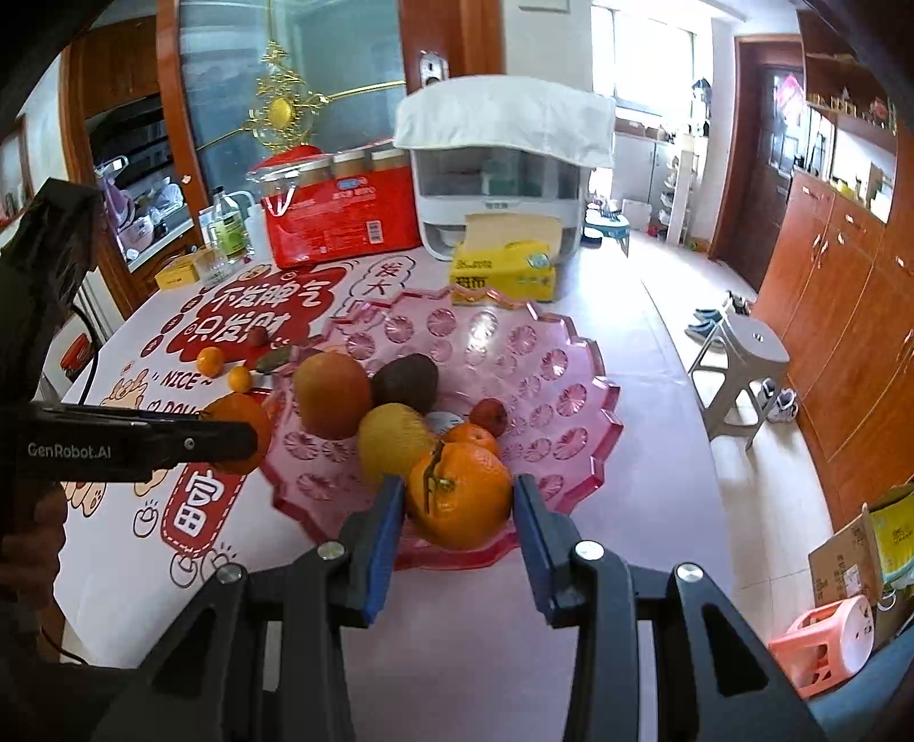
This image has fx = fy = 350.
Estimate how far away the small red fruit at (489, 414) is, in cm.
28.6
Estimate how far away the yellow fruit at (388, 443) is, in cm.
23.2
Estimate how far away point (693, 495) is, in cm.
24.1
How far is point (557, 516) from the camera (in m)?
0.093
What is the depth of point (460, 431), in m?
0.255
